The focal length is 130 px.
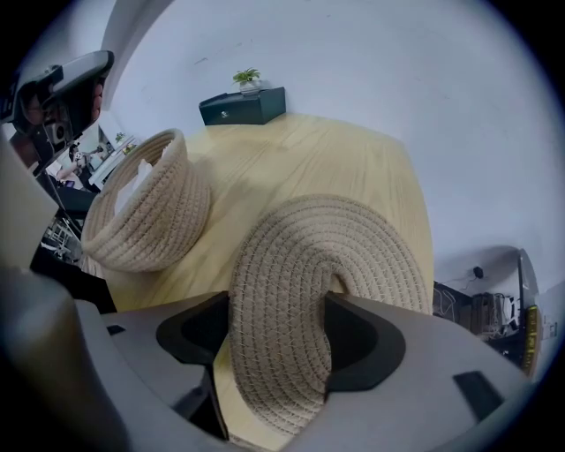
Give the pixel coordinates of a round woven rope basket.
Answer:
(149, 221)

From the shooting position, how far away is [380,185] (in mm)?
169

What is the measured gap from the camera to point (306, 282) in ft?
0.299

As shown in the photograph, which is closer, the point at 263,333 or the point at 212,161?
the point at 263,333

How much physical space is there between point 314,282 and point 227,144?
1.021 ft

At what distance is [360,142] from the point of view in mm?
239

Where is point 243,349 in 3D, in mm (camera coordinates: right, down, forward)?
(-25, 80, 67)

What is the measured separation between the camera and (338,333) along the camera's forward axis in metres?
0.062

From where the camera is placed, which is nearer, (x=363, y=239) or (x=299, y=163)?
(x=363, y=239)

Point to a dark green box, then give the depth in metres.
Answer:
(243, 104), 0.264 metres

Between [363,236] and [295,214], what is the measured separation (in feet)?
0.196

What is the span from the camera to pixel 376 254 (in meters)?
0.096

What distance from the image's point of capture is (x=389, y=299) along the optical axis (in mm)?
79

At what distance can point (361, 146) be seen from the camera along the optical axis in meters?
0.229

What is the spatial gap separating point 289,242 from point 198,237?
0.336ft

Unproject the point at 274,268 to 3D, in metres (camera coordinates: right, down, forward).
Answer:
(-0.005, 0.031, 0.094)

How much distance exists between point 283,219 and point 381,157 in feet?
0.842

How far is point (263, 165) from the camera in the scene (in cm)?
20.0

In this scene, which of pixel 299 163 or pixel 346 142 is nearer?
pixel 299 163
